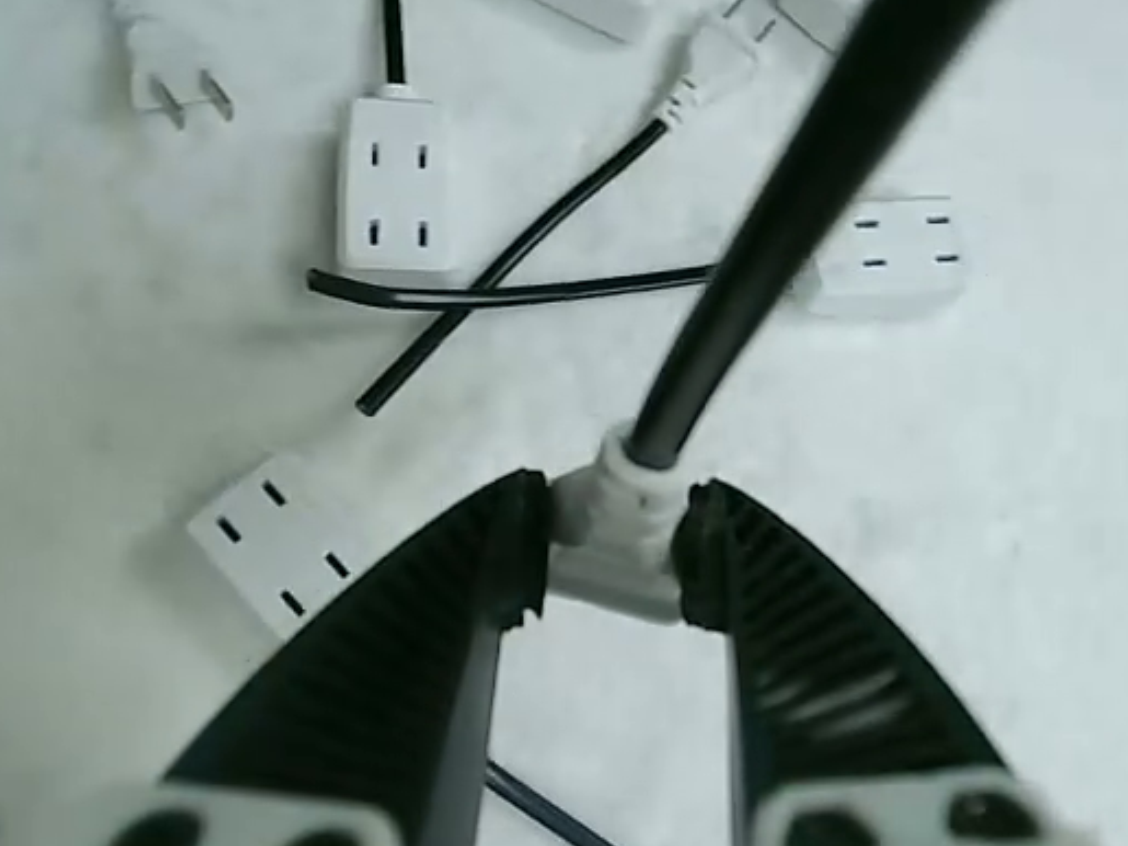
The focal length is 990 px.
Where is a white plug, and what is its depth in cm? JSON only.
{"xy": [616, 557], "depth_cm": 12.6}
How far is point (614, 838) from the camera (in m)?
0.231
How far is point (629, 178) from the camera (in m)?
0.289
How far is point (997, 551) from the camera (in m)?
0.272
